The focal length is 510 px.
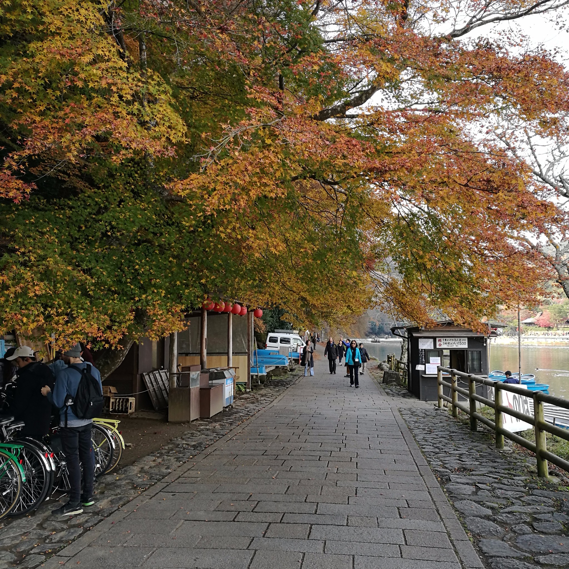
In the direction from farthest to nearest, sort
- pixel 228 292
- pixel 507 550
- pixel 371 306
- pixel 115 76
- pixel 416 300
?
pixel 371 306, pixel 416 300, pixel 228 292, pixel 115 76, pixel 507 550

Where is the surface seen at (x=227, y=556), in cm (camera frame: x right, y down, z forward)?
(-46, 220, 412)

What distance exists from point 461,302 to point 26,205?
7.64 meters

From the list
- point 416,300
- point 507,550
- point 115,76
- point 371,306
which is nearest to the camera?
point 507,550

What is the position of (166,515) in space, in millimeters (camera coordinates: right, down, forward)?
(-1199, 2337, 5168)

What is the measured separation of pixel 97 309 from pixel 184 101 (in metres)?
4.30

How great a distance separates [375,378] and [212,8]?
19.2 m

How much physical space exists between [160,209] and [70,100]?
79.3 inches

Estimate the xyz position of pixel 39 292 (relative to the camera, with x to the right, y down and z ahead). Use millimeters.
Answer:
(-3112, 104, 6484)

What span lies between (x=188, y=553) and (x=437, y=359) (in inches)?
538

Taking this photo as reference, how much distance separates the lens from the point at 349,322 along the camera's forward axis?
36812mm

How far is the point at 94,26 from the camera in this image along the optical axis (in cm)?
743

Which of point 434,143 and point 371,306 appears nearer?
point 434,143

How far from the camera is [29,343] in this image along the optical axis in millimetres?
8047

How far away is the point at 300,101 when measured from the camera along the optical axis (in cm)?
923

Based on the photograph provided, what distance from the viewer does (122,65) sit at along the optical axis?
704cm

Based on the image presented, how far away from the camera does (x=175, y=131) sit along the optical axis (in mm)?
7742

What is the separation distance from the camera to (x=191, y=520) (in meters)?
4.98

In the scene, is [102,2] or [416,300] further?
[416,300]

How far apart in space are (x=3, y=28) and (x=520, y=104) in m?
8.52

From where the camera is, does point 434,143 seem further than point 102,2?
Yes

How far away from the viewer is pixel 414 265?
382 inches

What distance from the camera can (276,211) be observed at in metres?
10.4
